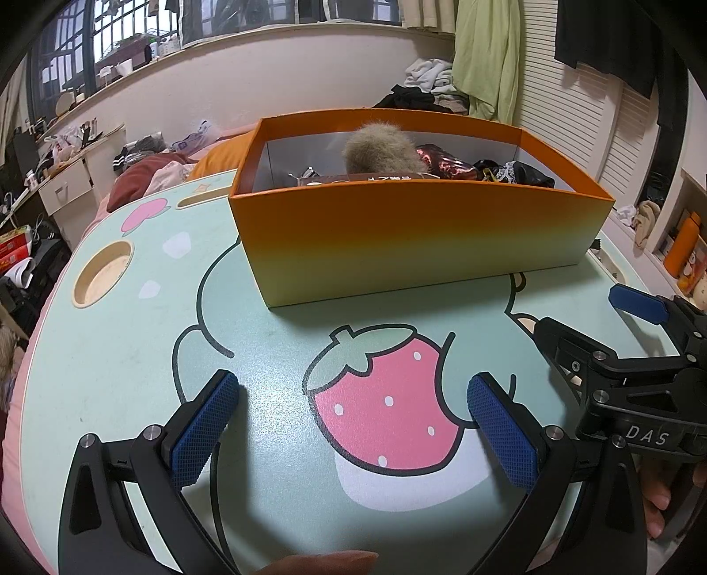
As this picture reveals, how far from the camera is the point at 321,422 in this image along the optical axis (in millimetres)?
105

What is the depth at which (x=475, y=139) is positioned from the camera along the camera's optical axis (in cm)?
19.6

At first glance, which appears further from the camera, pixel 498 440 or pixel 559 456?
pixel 498 440

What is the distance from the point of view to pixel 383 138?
13.8cm

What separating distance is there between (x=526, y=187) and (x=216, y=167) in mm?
296

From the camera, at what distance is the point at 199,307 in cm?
14.2

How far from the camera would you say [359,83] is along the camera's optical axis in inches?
42.65

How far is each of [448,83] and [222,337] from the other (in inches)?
58.03

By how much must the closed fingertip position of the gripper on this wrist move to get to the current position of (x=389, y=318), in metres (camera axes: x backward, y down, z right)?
(-0.008, -0.024, 0.019)

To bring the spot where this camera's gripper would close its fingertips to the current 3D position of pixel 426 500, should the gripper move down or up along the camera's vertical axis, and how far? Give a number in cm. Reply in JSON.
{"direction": "down", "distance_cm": 4.5}

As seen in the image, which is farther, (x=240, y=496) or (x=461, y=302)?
(x=461, y=302)

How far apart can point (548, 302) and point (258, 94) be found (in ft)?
4.776

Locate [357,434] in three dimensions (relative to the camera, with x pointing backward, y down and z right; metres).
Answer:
(-0.102, 0.056, 0.002)

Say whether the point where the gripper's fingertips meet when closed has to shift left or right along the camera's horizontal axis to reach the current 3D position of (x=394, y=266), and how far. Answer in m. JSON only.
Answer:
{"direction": "right", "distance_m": 0.021}

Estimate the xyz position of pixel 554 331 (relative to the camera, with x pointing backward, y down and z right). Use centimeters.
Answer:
(-10.9, 1.7, 10.2)

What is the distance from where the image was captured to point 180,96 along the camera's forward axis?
34.22 inches

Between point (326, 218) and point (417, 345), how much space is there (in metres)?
0.073

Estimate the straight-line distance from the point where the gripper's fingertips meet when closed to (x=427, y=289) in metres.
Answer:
0.061

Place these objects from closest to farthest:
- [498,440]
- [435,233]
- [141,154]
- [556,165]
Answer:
[498,440] < [435,233] < [556,165] < [141,154]

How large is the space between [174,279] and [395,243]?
14.5 centimetres

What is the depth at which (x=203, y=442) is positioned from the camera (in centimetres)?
7.3

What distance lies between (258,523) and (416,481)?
0.066 metres

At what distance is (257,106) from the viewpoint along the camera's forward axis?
1.059m

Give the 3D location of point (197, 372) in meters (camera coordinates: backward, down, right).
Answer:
(-0.117, 0.038, -0.078)

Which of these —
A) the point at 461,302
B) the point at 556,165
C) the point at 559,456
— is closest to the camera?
the point at 559,456

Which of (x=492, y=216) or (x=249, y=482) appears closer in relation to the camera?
(x=249, y=482)

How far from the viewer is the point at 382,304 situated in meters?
0.143
